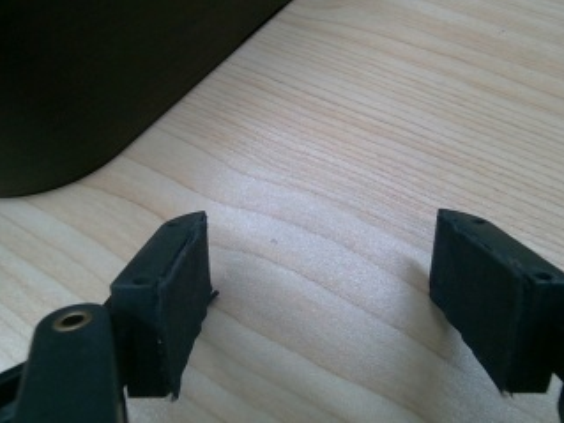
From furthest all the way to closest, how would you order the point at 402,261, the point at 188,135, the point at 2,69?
the point at 188,135 → the point at 402,261 → the point at 2,69

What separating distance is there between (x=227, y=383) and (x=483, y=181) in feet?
0.32

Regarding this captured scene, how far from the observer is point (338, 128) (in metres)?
0.14

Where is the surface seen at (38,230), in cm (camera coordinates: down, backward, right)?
(0.6, -11.7, -7.4)

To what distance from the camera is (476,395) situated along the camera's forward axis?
9.2 cm

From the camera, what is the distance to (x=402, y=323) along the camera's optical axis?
0.10 meters

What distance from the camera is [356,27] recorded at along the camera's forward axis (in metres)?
0.17

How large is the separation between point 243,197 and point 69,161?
0.05m

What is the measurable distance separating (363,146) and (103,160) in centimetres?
8.6

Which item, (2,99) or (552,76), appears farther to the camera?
(552,76)

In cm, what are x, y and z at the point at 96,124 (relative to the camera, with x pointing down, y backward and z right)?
(-2.6, -11.6, -5.6)

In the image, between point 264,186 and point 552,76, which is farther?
point 552,76

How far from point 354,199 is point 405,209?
0.053 ft

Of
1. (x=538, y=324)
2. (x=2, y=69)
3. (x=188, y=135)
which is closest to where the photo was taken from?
(x=538, y=324)

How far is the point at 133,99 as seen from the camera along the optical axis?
0.12 meters

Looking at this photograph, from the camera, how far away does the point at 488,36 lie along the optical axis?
0.528ft

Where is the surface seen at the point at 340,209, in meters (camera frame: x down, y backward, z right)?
(-0.001, -0.119, 0.018)

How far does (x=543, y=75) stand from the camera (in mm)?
148

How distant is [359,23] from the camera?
0.17m

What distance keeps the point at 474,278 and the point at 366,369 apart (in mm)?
38

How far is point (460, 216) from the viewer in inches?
3.36

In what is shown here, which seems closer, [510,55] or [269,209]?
[269,209]

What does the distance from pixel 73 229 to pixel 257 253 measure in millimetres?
57
